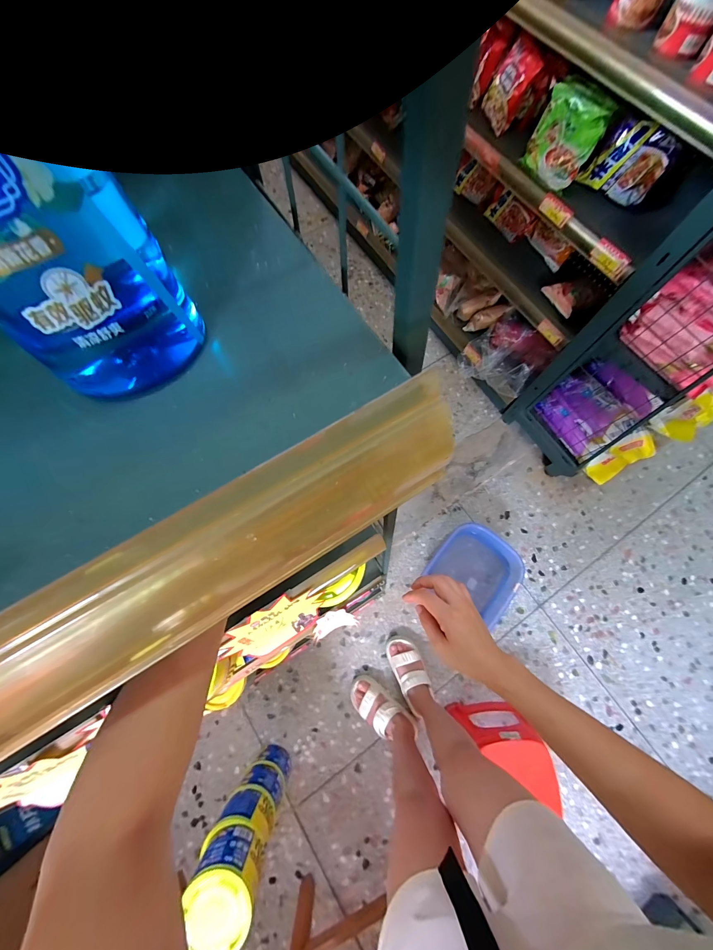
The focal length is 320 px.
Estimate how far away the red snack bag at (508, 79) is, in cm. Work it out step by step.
Endpoints: (536, 46), (491, 128)
True size ≈ 26.0 cm
Size in pixels = √((536 − 491)² + (128 − 46)²) = 94 px
Depth = focal length × true size / size in pixels = 320 × 26.0 / 94 = 88.5 cm
